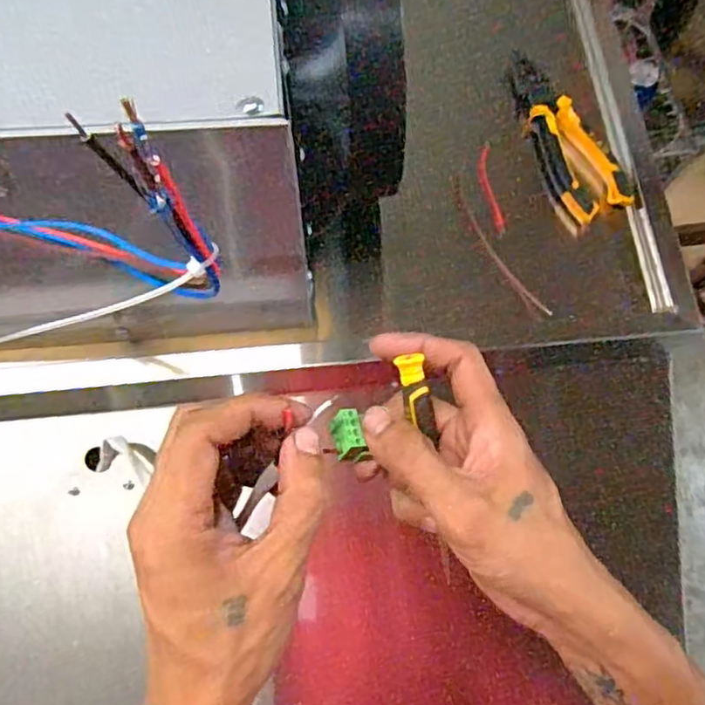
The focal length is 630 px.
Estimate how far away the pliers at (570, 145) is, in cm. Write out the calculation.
Edges: (513, 57), (624, 209)
Real size parallel to the image plane ≈ 15.6 cm
Apparent size = √((624 - 513)² + (209 - 57)²) = 188 px
Depth = focal length · real size / apparent size = 630 · 15.6 / 188 = 52.3 cm
